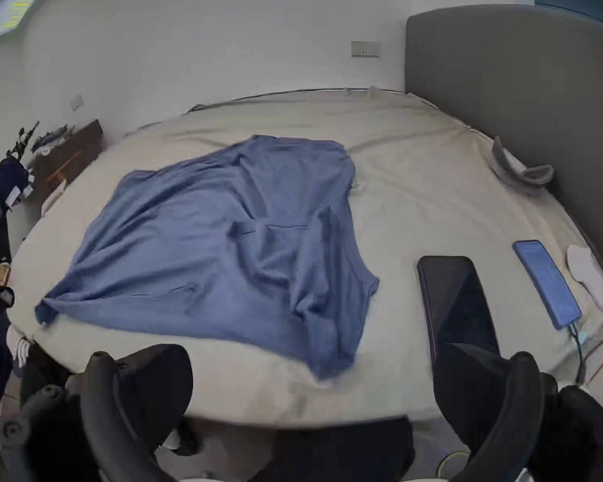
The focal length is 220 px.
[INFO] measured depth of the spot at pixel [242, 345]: 20.4 centimetres
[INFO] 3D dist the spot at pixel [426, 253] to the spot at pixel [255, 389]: 25.7 centimetres
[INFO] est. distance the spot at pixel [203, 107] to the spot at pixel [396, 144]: 124.2 centimetres
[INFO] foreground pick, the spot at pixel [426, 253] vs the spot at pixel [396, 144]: the spot at pixel [426, 253]
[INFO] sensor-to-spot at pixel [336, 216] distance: 31.7 centimetres
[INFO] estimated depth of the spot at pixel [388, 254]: 27.0 centimetres
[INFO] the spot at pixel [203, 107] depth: 116.9 centimetres
